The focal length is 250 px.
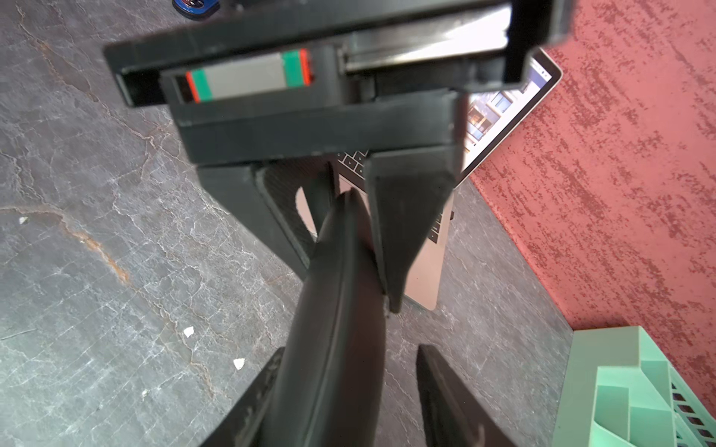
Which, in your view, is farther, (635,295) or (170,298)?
(635,295)

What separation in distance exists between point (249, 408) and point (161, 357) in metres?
0.186

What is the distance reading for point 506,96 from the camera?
366mm

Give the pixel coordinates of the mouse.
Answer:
[337, 310]

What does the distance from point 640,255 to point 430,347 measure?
19.65 inches

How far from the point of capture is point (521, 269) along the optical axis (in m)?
0.455

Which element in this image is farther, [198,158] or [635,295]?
[635,295]

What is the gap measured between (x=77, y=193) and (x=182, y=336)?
0.144 metres

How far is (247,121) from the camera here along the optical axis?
0.059 m

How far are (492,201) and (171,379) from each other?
1.805 feet

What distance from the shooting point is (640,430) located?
1.059ft

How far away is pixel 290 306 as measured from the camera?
0.827 feet

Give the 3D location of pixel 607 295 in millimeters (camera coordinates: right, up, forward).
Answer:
(432, -121, 426)

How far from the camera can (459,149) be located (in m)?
0.054

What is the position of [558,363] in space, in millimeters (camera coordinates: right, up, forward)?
(325, -213, 397)

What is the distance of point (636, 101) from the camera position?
332mm

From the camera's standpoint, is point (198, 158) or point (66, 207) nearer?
point (198, 158)

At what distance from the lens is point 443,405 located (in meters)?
0.075
